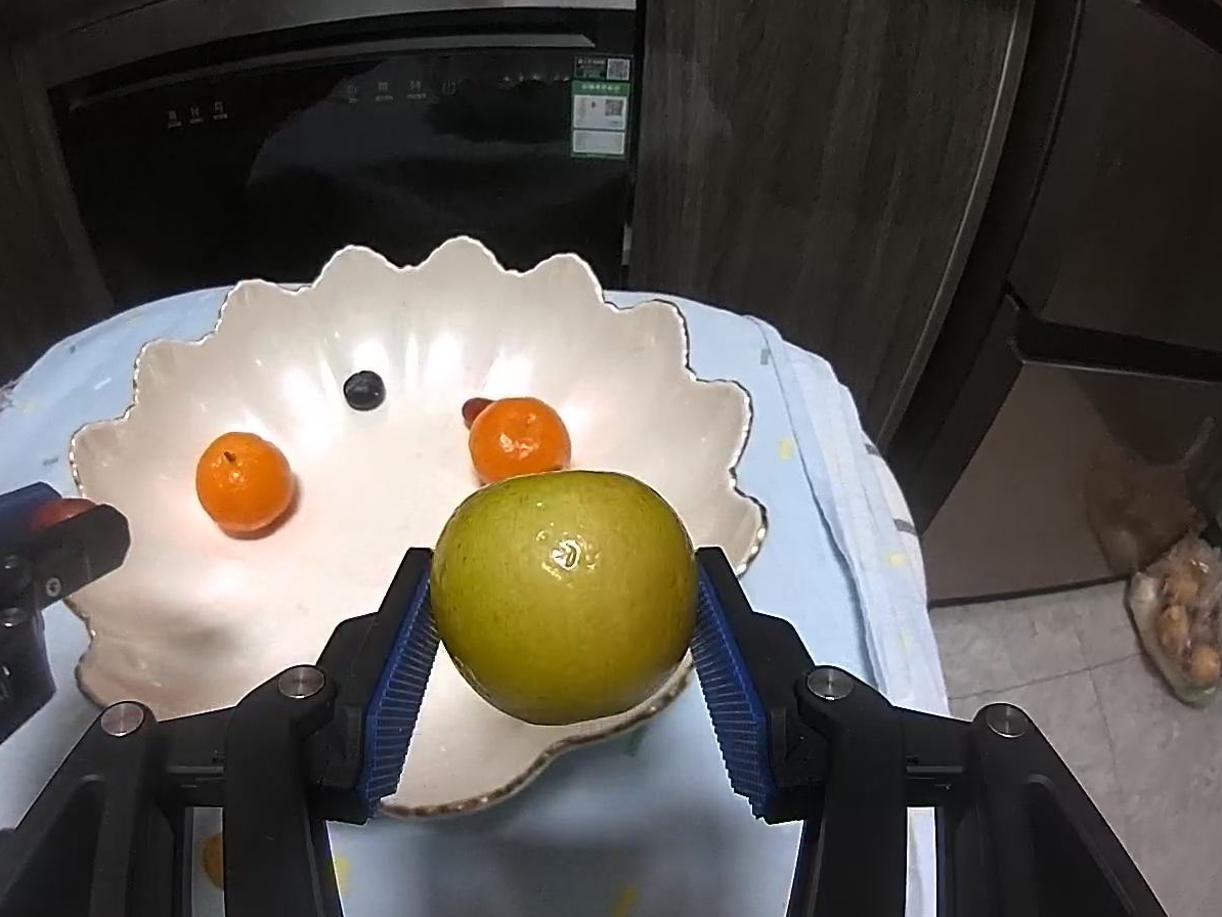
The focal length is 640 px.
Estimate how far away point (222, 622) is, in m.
0.221
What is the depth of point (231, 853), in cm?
4.2
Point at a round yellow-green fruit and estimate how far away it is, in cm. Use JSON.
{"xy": [562, 580], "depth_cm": 8.8}
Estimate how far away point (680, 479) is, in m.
0.252
